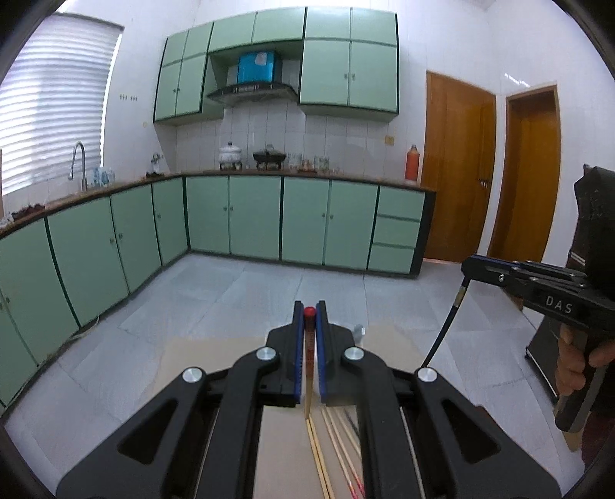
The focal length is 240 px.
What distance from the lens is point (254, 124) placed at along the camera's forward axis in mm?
2108

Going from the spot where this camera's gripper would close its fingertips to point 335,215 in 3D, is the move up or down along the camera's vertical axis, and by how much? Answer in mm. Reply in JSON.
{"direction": "up", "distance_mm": 312}

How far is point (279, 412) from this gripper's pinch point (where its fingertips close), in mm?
313

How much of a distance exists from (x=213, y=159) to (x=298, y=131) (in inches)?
38.52

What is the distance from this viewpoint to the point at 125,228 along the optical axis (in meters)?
1.214

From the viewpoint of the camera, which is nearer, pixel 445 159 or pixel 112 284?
pixel 112 284

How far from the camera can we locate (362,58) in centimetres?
135.8

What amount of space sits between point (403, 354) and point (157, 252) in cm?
184.7

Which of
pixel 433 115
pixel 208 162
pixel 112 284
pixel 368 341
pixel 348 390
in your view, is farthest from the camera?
pixel 208 162

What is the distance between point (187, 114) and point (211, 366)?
223.6cm

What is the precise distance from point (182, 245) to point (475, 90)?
3.409 m

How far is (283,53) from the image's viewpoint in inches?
63.67

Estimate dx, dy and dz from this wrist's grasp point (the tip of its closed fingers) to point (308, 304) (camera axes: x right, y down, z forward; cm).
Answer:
(-0.2, 30.8, 137.8)

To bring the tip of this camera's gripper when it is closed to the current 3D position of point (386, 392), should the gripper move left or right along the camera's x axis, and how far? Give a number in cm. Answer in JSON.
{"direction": "right", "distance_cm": 2.3}

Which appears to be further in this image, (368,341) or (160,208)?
(160,208)

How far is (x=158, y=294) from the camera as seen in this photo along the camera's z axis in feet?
4.666

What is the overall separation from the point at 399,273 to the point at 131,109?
114.41 inches

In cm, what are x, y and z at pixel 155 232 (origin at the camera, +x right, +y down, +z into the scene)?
(-120.7, -15.5, 156.2)

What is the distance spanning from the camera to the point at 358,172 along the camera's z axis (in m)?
2.151

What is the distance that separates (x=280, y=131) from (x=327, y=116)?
1.587 feet

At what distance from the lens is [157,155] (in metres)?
1.877

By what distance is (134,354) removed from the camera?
2.911ft

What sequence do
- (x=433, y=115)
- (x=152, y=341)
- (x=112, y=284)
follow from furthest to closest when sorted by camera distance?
(x=433, y=115), (x=112, y=284), (x=152, y=341)

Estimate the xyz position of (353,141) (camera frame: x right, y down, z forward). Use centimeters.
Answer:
(41.7, -104.8, 205.2)

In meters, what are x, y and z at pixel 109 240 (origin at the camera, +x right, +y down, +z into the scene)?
(-1.242, -0.073, 1.075)

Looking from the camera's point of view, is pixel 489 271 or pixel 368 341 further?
pixel 368 341

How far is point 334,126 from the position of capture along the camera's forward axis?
2.021 m
